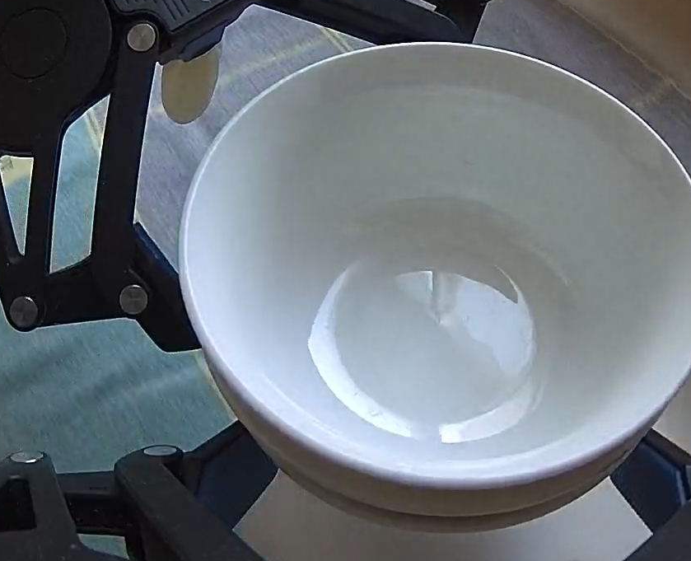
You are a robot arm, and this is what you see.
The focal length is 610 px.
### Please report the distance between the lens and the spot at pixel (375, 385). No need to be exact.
14 centimetres

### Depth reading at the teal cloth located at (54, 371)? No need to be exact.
26 centimetres

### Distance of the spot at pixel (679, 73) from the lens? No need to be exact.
35 centimetres

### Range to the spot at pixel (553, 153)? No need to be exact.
14 centimetres

